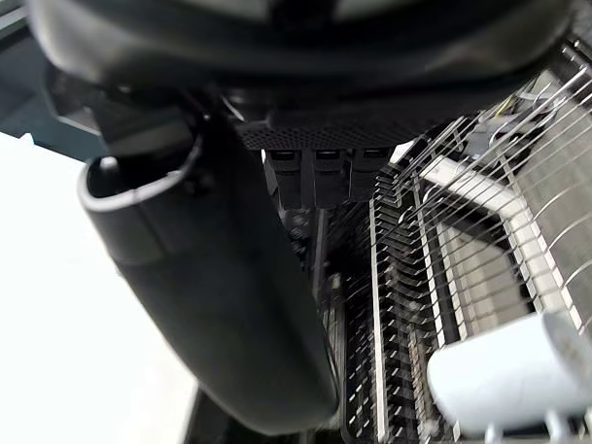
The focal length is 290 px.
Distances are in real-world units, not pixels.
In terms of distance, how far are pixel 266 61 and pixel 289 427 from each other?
93 mm

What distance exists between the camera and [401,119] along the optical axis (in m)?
0.064

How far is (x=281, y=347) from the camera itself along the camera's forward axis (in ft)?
0.235

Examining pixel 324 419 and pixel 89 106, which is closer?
pixel 89 106

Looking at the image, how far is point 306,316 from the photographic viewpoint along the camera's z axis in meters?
0.077

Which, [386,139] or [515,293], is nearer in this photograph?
[386,139]

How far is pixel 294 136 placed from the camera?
7.9cm

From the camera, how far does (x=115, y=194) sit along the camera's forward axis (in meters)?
0.055

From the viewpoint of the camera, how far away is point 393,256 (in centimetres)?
46.0

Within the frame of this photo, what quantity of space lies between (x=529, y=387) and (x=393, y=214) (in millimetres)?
338

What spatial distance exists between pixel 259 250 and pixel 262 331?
20mm

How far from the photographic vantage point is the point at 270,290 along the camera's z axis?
6.5 centimetres

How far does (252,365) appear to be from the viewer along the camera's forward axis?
0.070 meters

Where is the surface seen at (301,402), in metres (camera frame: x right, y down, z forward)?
(0.002, 0.051, 0.082)

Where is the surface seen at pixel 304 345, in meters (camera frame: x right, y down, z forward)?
(0.002, 0.032, 0.076)

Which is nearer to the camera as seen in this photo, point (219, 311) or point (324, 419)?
point (219, 311)

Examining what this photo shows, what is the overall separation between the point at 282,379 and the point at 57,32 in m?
0.082

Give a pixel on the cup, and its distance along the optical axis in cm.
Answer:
[509,377], 20.8 cm
